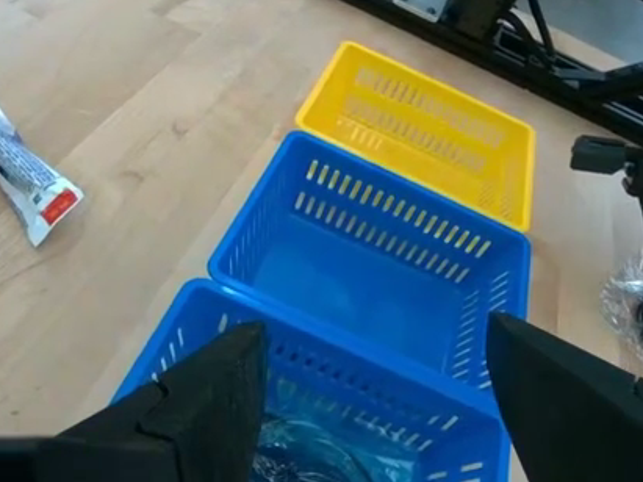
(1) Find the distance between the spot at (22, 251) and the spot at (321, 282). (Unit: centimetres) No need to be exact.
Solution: 16 cm.
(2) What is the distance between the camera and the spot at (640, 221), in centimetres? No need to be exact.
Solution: 43 cm.
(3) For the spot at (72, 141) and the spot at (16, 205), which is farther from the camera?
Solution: The spot at (72, 141).
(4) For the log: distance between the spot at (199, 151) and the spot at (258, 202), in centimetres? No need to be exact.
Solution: 10 cm.
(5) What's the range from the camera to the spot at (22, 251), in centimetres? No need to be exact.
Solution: 26 cm.
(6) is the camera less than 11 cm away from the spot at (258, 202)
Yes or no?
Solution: No.
